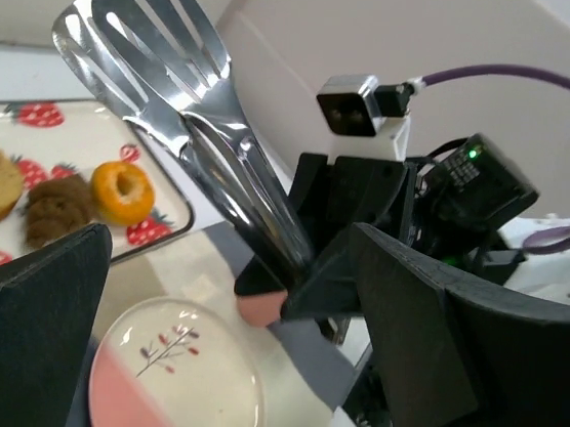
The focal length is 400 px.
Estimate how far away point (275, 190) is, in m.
0.21
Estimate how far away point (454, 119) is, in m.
0.74
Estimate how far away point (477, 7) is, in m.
0.68
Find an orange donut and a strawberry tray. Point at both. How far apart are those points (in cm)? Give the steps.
Orange donut: pixel (124, 196), depth ≈ 52.0 cm
Strawberry tray: pixel (58, 139), depth ≈ 55.5 cm
Gap in the image plane ≈ 12.9 cm
Depth gap = 55.5 - 52.0 = 3.5 cm
Total distance = √(gap in the image plane² + depth gap²) = √(12.9² + 3.5²) = 13.4 cm
